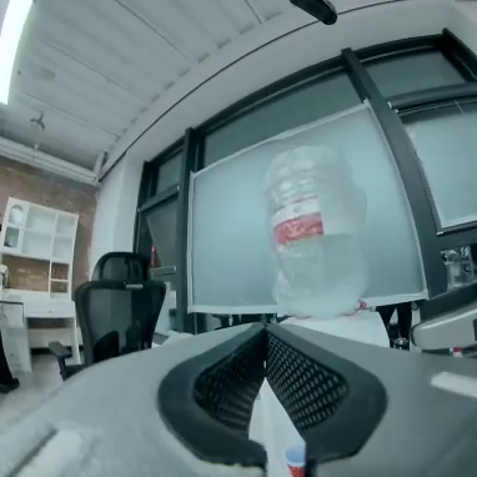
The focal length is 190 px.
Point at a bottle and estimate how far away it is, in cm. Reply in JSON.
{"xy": [315, 202], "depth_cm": 43.6}
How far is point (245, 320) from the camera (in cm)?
123.3
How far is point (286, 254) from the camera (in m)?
0.454
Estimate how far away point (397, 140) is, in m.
0.811
